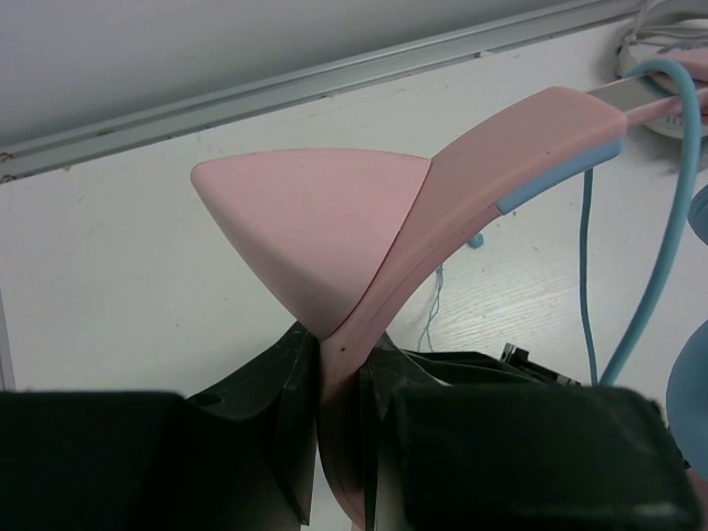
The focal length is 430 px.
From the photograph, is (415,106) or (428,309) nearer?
(428,309)

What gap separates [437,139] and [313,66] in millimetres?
189

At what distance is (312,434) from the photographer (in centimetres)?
11.4

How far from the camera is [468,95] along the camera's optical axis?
0.53 metres

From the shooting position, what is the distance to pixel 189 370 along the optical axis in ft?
1.46

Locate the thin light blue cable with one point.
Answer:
[653, 277]

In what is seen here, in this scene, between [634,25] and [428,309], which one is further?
[634,25]

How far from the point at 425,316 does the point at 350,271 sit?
382 millimetres

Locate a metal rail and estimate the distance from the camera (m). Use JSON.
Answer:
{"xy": [332, 83], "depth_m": 0.541}

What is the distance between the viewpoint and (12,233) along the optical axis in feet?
1.54

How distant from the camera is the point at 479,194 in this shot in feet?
0.29

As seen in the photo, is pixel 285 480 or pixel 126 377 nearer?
pixel 285 480

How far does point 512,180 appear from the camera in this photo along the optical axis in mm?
88

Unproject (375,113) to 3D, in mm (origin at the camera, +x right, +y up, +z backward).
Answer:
(22, 190, -519)

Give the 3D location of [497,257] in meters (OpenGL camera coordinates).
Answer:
(0.157, 0.016, -0.484)

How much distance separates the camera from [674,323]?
0.47m

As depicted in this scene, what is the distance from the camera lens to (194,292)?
1.516 feet

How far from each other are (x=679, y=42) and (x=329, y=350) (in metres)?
0.64

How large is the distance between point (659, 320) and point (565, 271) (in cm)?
11.5
